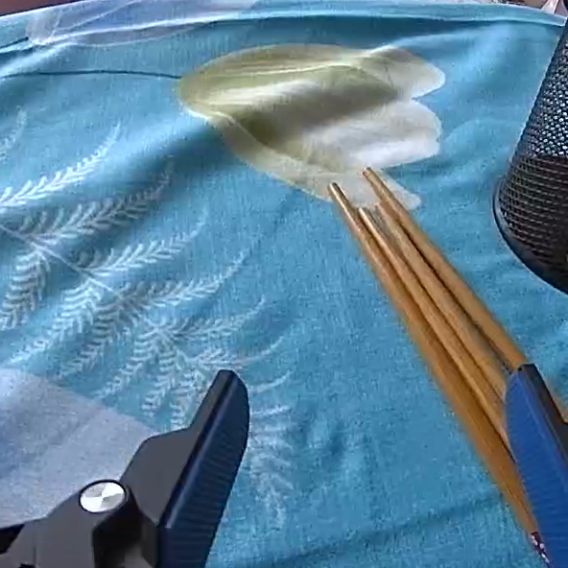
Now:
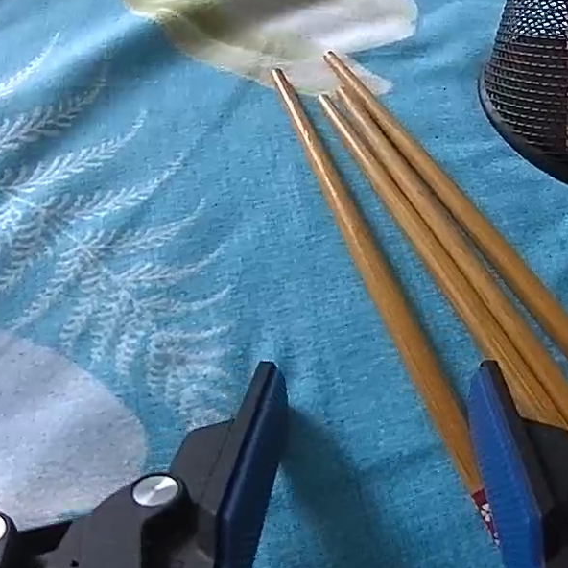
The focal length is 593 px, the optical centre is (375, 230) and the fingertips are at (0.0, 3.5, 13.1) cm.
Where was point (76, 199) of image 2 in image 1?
[149, 287]
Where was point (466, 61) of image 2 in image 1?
[483, 179]
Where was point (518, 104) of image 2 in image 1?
[529, 219]
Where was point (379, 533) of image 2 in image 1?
out of view
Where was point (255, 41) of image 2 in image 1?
[301, 151]
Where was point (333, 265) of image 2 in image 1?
[374, 358]
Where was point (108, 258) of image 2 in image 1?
[183, 343]
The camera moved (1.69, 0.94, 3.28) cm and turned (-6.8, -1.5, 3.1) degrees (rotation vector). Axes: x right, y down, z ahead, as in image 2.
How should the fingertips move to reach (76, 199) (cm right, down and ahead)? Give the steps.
Same point in image 1: (149, 287)
Lens distortion: too large to triangulate
Depth ≈ 15.4 cm
Right of the camera ≈ -8.6 cm
Down from the camera ≈ -0.9 cm
From the fingertips = (right, down, depth) − fingertips = (-8.6, -0.9, 15.4) − (0.0, 3.5, 13.1) = (-8.6, -4.4, 2.3) cm
If I closed now, would that point be between the fingertips? no
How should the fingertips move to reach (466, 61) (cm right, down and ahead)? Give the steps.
Same point in image 1: (483, 179)
Lens distortion: too large to triangulate
Depth ≈ 21.8 cm
Right of the camera ≈ 3.5 cm
Down from the camera ≈ -6.4 cm
From the fingertips = (right, down, depth) − fingertips = (3.5, -6.4, 21.8) − (0.0, 3.5, 13.1) = (3.5, -9.9, 8.7) cm
If I closed now, would that point be between the fingertips? no
